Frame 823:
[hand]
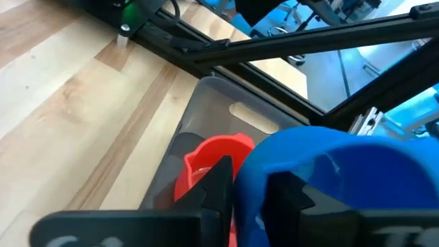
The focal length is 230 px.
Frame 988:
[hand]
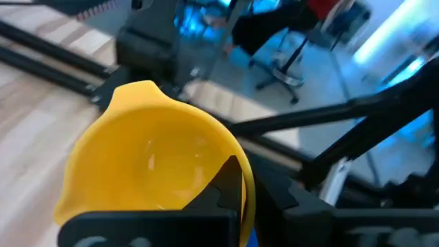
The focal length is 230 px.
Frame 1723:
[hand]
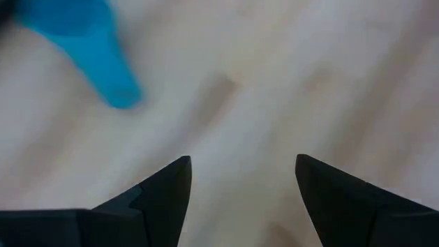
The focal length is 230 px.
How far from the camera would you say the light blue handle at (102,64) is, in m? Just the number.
0.191

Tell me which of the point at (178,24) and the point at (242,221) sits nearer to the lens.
point at (242,221)

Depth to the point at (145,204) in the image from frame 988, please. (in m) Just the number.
0.128

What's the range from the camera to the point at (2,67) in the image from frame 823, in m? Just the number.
0.201

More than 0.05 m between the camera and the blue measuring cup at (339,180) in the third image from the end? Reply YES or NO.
YES

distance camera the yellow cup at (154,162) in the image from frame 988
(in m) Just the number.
0.132

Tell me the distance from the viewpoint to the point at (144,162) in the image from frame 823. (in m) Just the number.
0.215

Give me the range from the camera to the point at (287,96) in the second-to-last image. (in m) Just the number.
2.267

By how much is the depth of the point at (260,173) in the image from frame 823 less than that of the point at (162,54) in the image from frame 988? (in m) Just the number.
0.233

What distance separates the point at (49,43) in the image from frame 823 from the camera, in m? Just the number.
0.235

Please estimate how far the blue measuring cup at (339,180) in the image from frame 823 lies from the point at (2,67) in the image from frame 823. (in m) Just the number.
0.280

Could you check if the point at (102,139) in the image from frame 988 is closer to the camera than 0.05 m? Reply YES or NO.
NO

